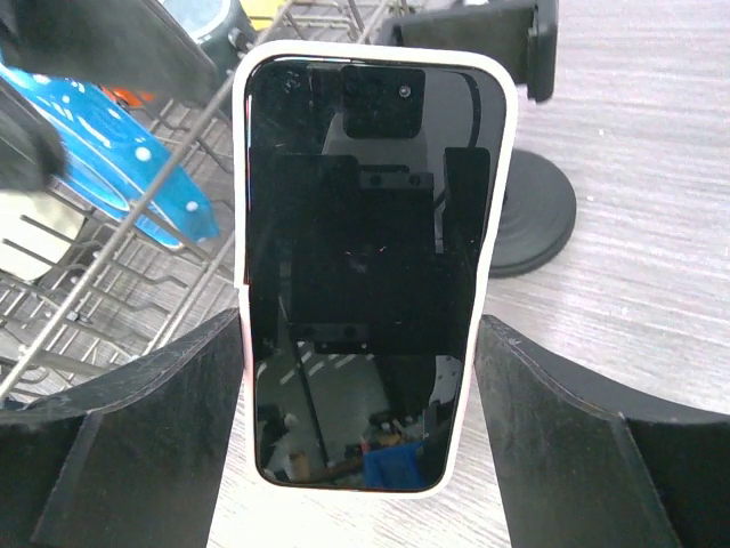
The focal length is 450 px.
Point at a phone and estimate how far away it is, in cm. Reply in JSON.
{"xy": [365, 263], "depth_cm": 13.5}
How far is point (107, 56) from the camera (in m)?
0.15
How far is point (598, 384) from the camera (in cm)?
8.7
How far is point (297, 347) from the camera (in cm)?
14.6
